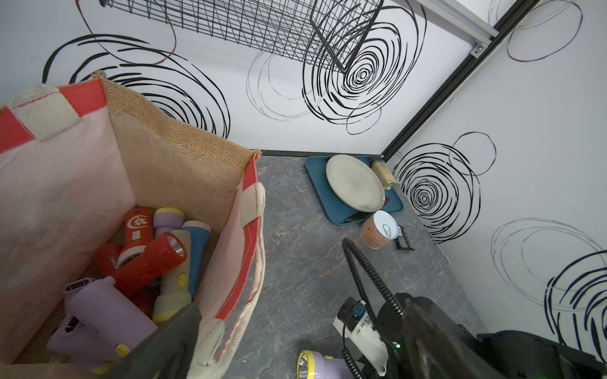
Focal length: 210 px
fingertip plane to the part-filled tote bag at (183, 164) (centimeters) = 18.7
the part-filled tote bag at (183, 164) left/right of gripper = left
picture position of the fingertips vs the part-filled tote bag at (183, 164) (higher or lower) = lower
